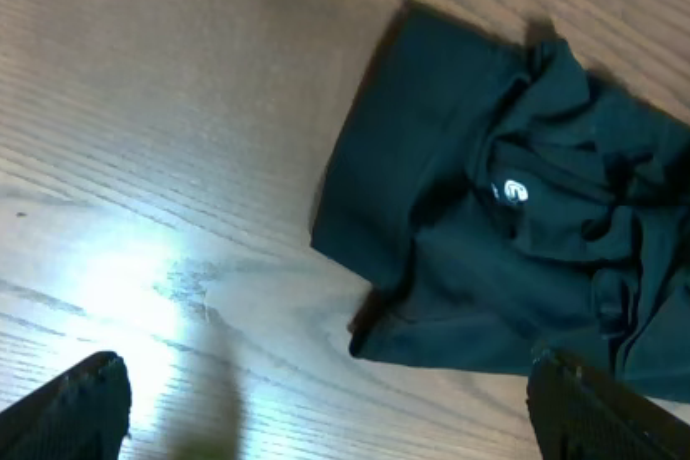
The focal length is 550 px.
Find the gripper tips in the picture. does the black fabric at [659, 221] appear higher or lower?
Higher.
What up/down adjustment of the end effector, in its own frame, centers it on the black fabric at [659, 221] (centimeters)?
down 11.8
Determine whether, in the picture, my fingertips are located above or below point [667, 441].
Above.
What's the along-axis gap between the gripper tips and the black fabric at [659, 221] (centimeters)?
26.0
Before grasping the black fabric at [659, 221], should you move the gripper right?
Yep.
